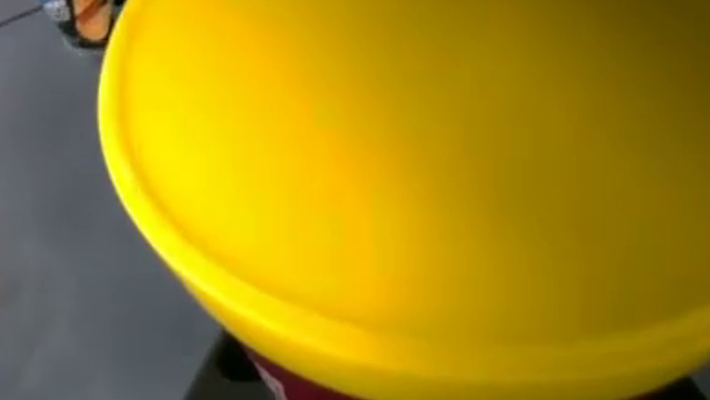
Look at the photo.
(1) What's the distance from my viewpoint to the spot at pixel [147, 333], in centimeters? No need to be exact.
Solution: 27 cm
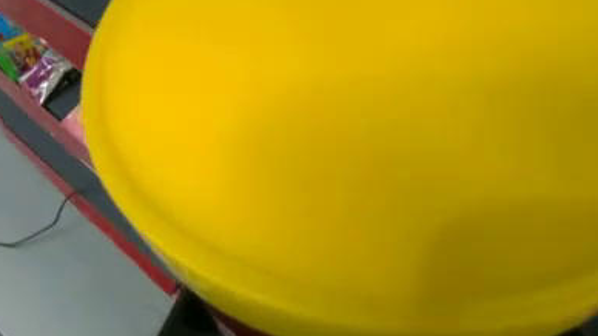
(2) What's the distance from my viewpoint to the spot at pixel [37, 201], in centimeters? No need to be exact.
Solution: 146 cm
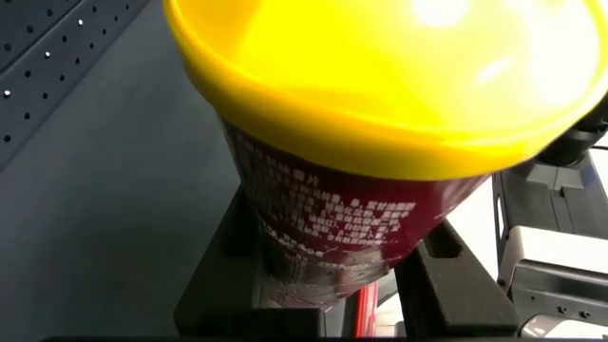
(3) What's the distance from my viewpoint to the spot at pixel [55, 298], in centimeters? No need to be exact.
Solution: 20 cm
